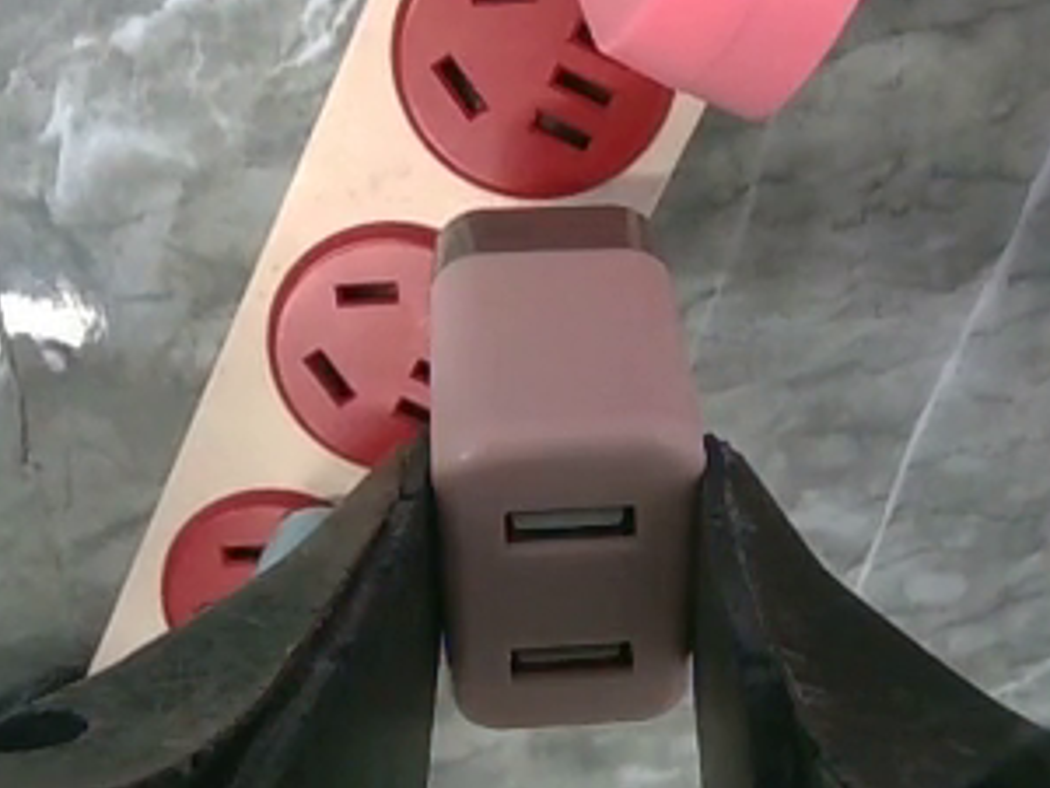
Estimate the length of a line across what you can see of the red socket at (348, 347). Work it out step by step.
True size ~ 3.3 cm
Opposite edges: (344, 456), (354, 229)
Apparent size = sqrt((354 - 344)**2 + (456 - 229)**2) = 227 px
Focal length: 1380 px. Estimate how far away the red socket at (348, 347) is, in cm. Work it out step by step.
Depth = focal length * true size / apparent size = 1380 * 3.3 / 227 = 20.1 cm
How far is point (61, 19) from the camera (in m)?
0.208
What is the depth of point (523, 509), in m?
0.124
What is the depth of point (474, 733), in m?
0.077
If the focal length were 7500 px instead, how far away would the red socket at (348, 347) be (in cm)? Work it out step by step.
Depth = focal length * true size / apparent size = 7500 * 3.3 / 227 = 109.0 cm
